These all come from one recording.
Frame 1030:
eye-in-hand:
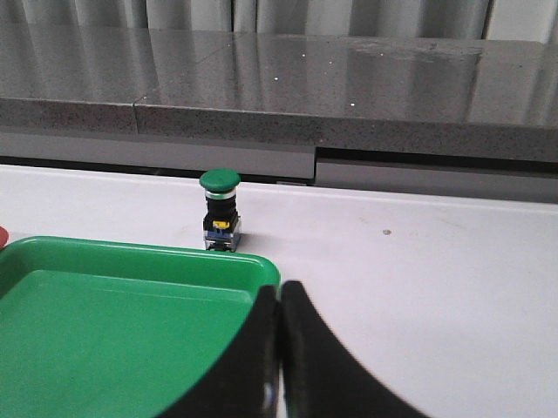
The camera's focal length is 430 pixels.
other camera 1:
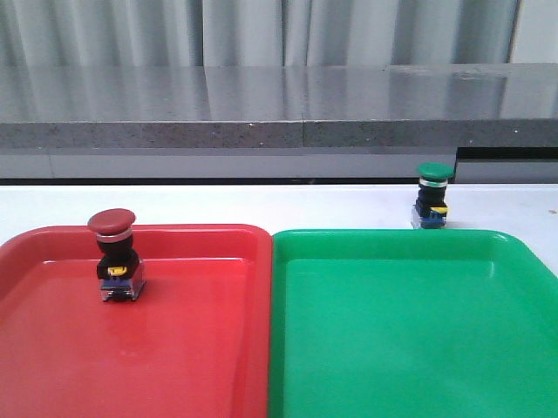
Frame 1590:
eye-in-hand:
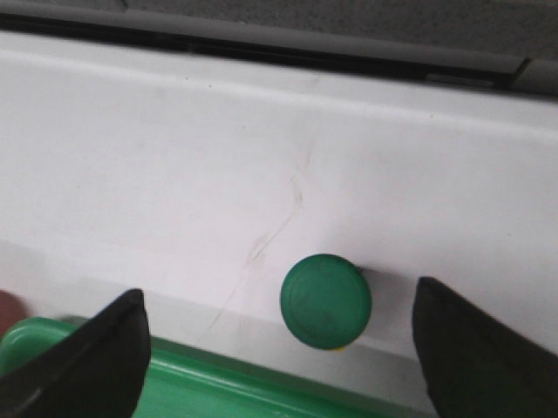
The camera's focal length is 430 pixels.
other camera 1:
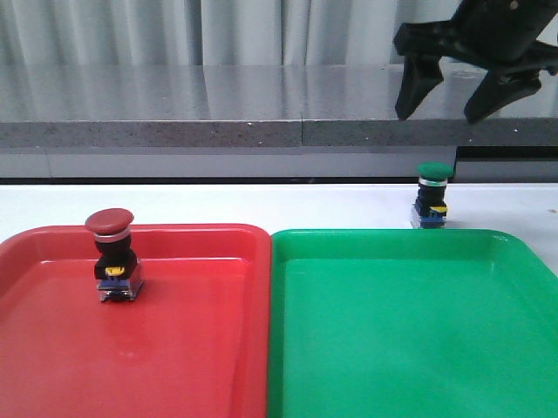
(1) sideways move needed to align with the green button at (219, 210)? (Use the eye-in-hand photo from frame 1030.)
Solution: left by 58 mm
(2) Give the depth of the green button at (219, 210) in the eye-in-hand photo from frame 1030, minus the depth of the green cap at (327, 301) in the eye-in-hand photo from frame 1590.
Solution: 226 mm
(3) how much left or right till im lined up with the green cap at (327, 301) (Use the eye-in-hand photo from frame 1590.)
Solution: right by 18 mm
